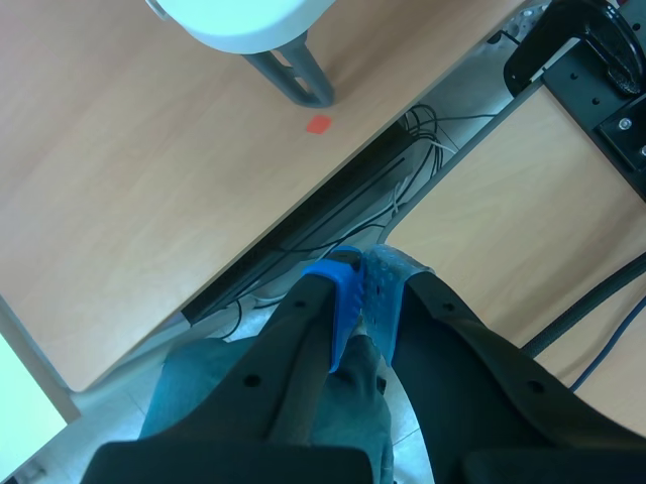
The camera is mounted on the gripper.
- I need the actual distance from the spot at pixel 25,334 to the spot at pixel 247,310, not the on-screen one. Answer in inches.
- 26.7 inches
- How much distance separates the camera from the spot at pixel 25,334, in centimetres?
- 55.1 centimetres
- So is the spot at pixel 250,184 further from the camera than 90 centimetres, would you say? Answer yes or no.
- No
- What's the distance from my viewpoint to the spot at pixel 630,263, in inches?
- 13.7 inches
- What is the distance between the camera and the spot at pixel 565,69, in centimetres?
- 35.8 centimetres
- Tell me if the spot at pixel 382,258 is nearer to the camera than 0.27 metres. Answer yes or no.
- Yes
